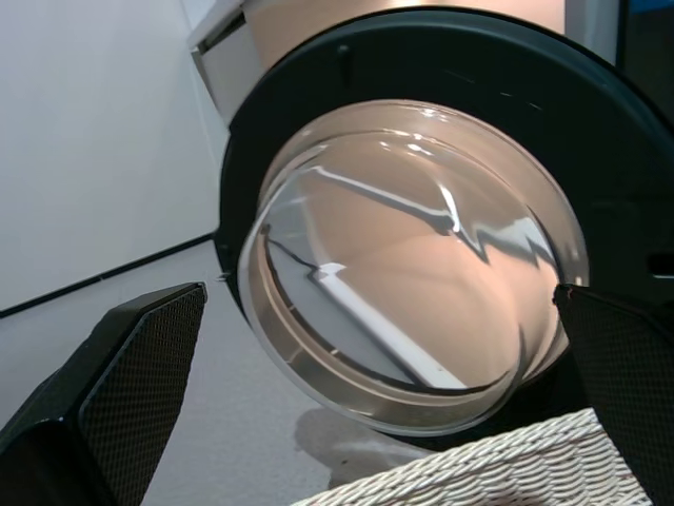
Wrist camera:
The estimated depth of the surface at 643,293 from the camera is 11 in.
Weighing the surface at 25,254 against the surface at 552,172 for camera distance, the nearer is the surface at 552,172.
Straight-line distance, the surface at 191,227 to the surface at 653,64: 64 in.
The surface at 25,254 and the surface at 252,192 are 60 in apart.
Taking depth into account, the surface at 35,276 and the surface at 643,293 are 72 in apart.
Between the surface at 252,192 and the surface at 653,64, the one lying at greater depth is the surface at 252,192.
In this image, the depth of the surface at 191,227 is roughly 66 in.
